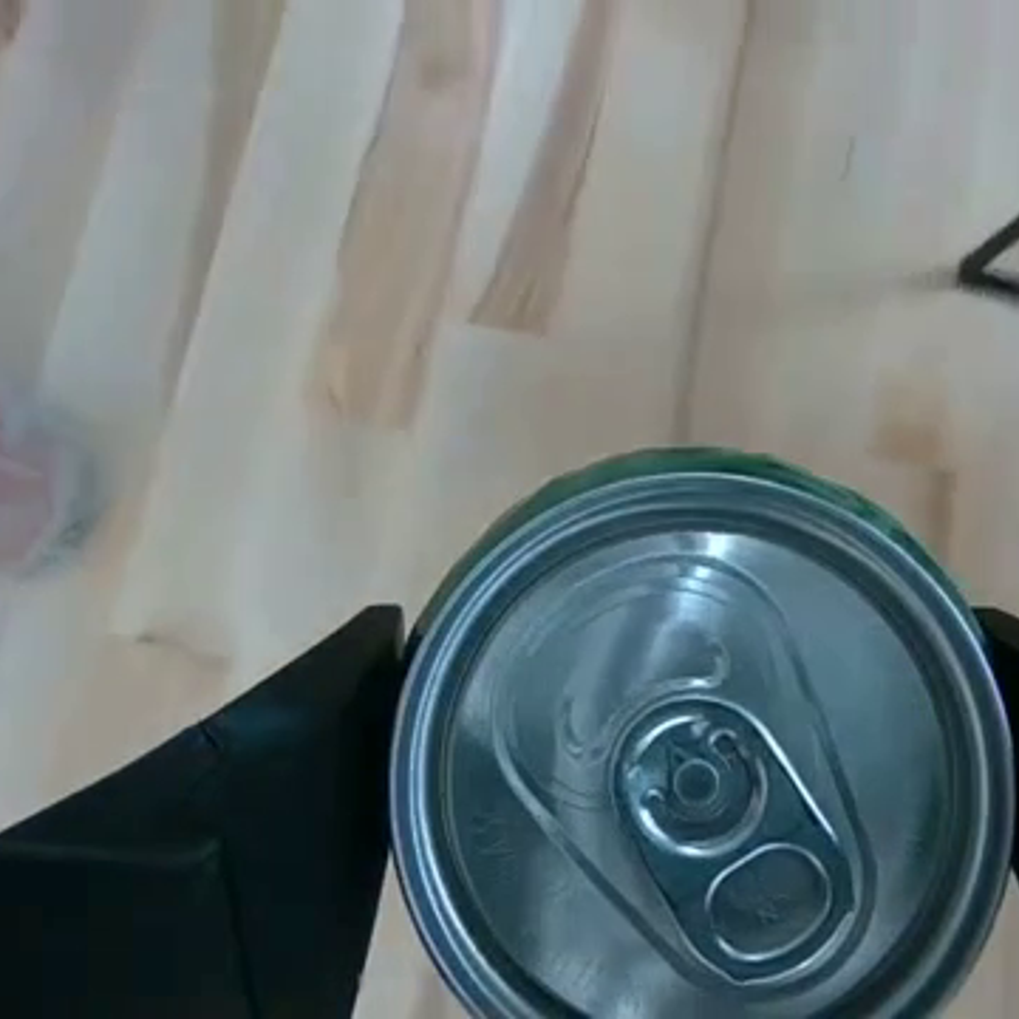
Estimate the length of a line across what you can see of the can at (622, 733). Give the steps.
Real span ≈ 5.7 cm
Endpoints: (397, 733), (1006, 733)
Apparent span = 1006 - 397 = 609 px
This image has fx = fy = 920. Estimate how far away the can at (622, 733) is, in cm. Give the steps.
Depth = focal length * real span / apparent span = 920 * 5.7 / 609 = 8.6 cm
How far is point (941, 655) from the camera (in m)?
0.087
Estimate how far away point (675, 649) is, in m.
0.088
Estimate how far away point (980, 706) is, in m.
0.087
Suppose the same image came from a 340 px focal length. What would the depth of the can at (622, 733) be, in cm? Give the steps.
Depth = focal length * real span / apparent span = 340 * 5.7 / 609 = 3.2 cm
